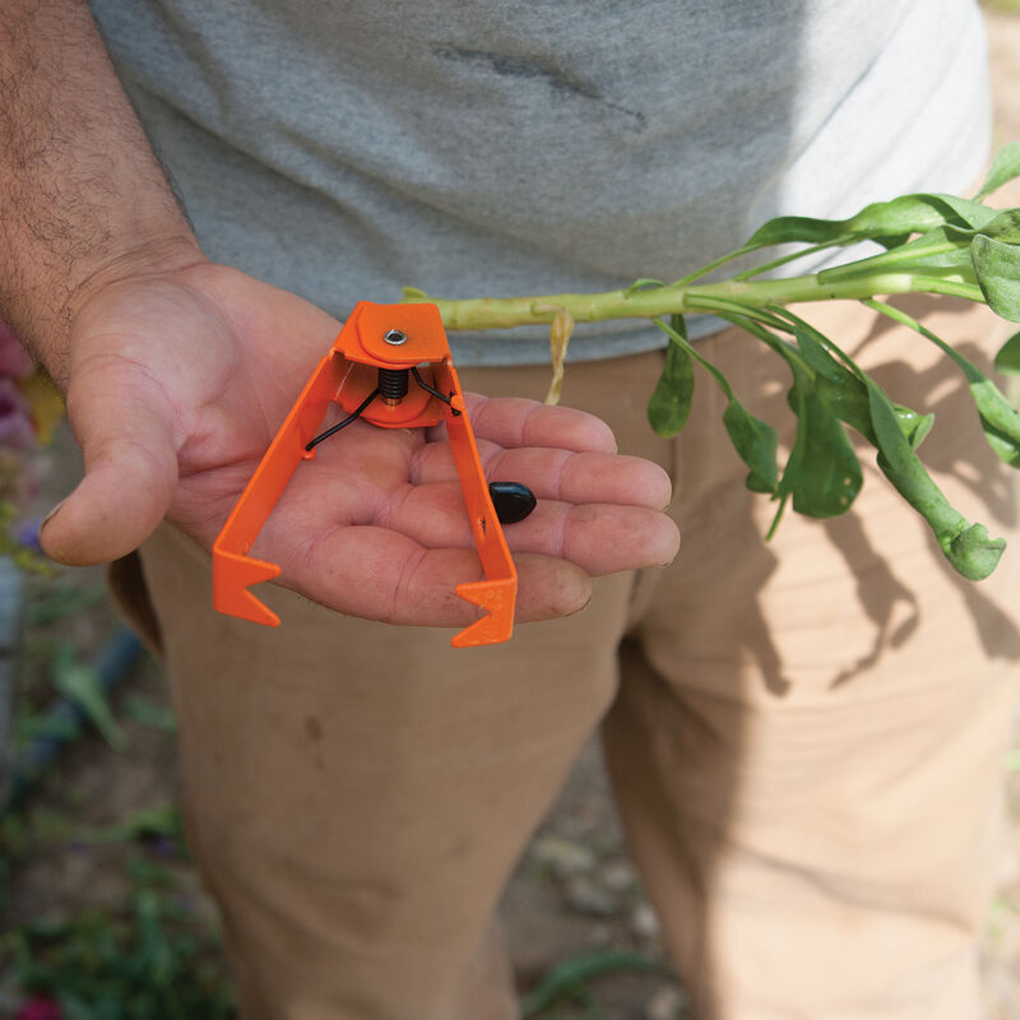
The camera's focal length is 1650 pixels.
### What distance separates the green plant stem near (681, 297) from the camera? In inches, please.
~20.1 inches

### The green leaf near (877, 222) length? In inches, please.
~2.9 inches

